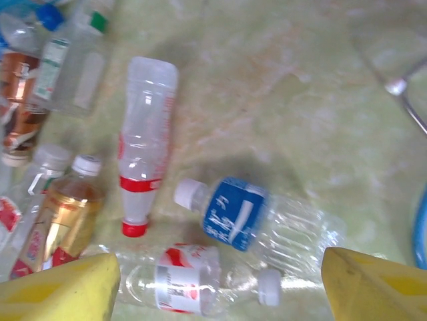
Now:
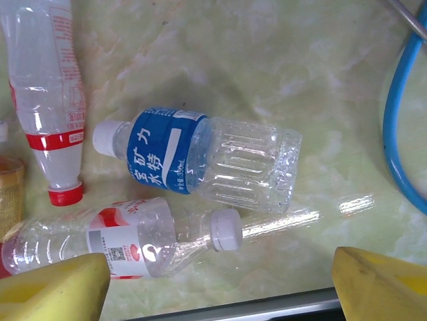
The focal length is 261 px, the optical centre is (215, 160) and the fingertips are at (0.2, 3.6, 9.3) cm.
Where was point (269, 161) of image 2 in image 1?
[315, 239]
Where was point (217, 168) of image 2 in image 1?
[274, 238]
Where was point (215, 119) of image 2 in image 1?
[278, 198]
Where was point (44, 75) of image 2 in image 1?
[147, 137]
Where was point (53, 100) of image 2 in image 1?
[147, 155]
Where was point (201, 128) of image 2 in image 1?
[267, 204]
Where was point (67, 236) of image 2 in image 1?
[136, 265]
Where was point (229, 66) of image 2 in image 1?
[290, 153]
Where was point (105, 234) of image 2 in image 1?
[171, 271]
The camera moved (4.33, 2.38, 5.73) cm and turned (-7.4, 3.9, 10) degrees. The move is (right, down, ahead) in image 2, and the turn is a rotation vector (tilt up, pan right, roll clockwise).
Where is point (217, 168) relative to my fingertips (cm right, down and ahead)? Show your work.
Same point in image 1: (274, 238)
Lens distortion: small
Corrected for the turn = (274, 238) rotated by (7.4, -3.9, -10) degrees = (264, 192)
Parallax in x = 264 - 217 = 47 px
Pixels from centre = 264 - 215 = 49 px
Depth = (focal length * move right - pixels from centre * move ahead) / parallax = (261 * 4.33 - 49 * 5.73) / 47 = (1130.13 - 280.77) / 47 = 849.36 / 47 = 18.1 cm
Right of the camera = (x - centre x) * depth / focal length = (217 - 215) * 18.1 / 261 = 0.1 cm
Down from the camera = (y - centre y) * depth / focal length = (168 - 160) * 18.1 / 261 = 0.6 cm
Offset = (right, down, depth) - fingertips = (0.1, 0.6, 18.1) - (0.2, 3.6, 9.3) = (-0.1, -3.0, 8.8) cm
Between the fingers? no
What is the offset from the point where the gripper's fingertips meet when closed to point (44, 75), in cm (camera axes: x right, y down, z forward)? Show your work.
Same point in image 1: (147, 137)
Lens distortion: small
Corrected for the turn = (147, 137) rotated by (7.4, -3.9, -10) degrees = (120, 116)
Parallax in x = 120 - 44 = 76 px
Pixels from centre = 120 - 215 = -95 px
Depth = (focal length * move right - pixels from centre * move ahead) / parallax = (261 * 4.33 - (-95) * 5.73) / 76 = (1130.13 - (-544.35)) / 76 = 1674.48 / 76 = 22.0 cm
Right of the camera ≈ -14.6 cm
Down from the camera ≈ -7.3 cm
Offset = (right, down, depth) - fingertips = (-14.6, -7.3, 22.0) - (0.2, 3.6, 9.3) = (-14.8, -10.9, 12.7) cm
Between the fingers? no
